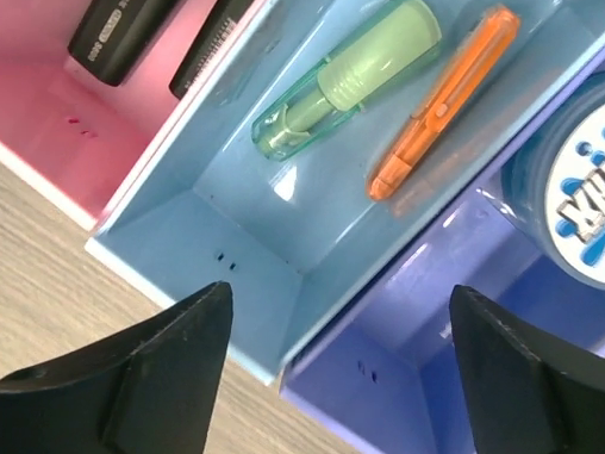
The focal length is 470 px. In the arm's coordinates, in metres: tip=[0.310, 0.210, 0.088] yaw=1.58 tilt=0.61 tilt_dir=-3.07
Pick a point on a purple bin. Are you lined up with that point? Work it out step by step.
Purple bin: at (375, 377)
Spot straight below the gripper: (339, 285)
Gap right in the image ≈ 0.015 m
Gap up in the image ≈ -0.053 m
Image right, in the arm's axes = (cos(yaw), sin(yaw)) = (cos(1.58), sin(1.58)) = (-0.009, 1.000)
Image up, in the arm's axes = (-sin(yaw), cos(yaw)) = (-1.000, -0.009)
Move = gap right · image right + gap up · image up = 0.015 · (-0.009, 1.000) + (-0.053) · (-1.000, -0.009) = (0.053, 0.015) m
Target = tip + move = (0.310, 0.210) + (0.053, 0.015) = (0.363, 0.225) m
Length of the move = √(0.053² + 0.015²) = 0.055 m
Lined up (within 0.02 m)? 0.055 ≥ 0.02, so no
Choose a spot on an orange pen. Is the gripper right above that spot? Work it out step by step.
Orange pen: at (492, 37)
Spot straight below the gripper: (339, 285)
Gap right in the image ≈ 0.051 m
Gap up in the image ≈ 0.082 m
Image right, in the arm's axes = (cos(yaw), sin(yaw)) = (cos(1.58), sin(1.58)) = (-0.009, 1.000)
Image up, in the arm's axes = (-sin(yaw), cos(yaw)) = (-1.000, -0.009)
Move = gap right · image right + gap up · image up = 0.051 · (-0.009, 1.000) + 0.082 · (-1.000, -0.009) = (-0.082, 0.050) m
Target = tip + move = (0.310, 0.210) + (-0.082, 0.050) = (0.228, 0.260) m
Length of the move = √((-0.082)² + 0.050²) = 0.096 m
Lined up (within 0.02 m)? 0.096 ≥ 0.02, so no
